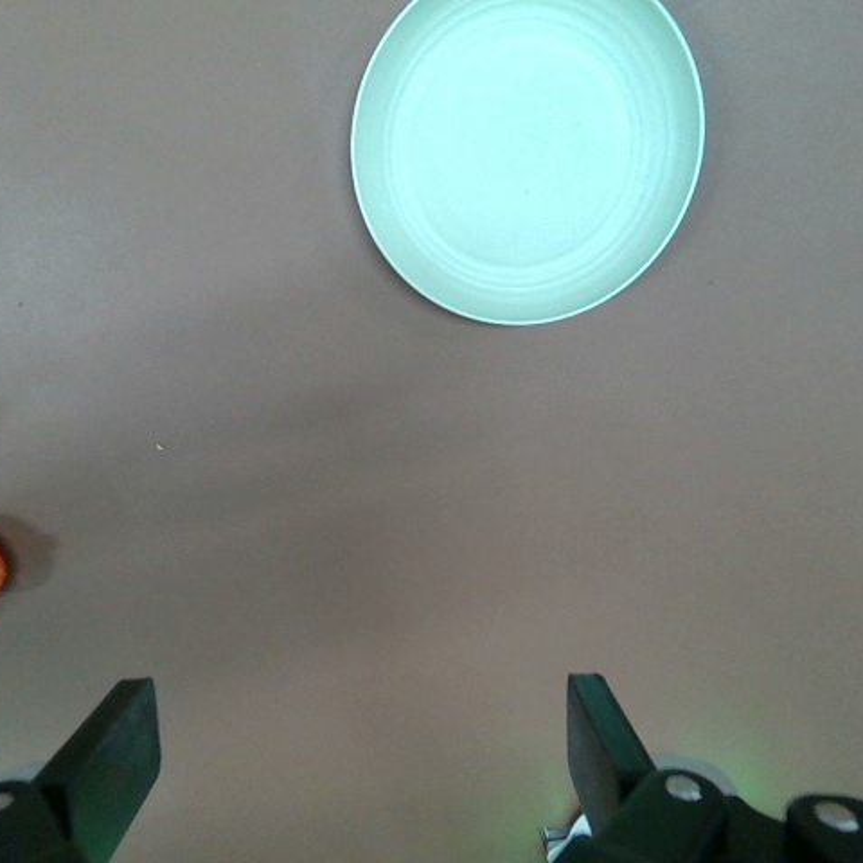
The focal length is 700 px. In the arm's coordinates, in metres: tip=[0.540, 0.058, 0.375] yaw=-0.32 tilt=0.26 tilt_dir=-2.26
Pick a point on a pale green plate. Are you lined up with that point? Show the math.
Pale green plate: pixel (531, 130)
Where the gripper would land: (436, 338)
Offset right in the picture ≈ 0.063 m
Offset up in the picture ≈ 0.142 m
Picture right, in the arm's axes = (cos(yaw), sin(yaw)) = (cos(-0.32), sin(-0.32)) = (0.949, -0.315)
Picture up, in the arm's axes = (-sin(yaw), cos(yaw)) = (0.315, 0.949)
Move = offset right · picture right + offset up · picture up = 0.063 · (0.949, -0.315) + 0.142 · (0.315, 0.949) = (0.105, 0.115) m
New position = tip + move = (0.540, 0.058) + (0.105, 0.115) = (0.645, 0.173) m
Length of the move = √(0.105² + 0.115²) = 0.156 m
Lined up (within 0.02 m)? 0.156 ≥ 0.02, so no
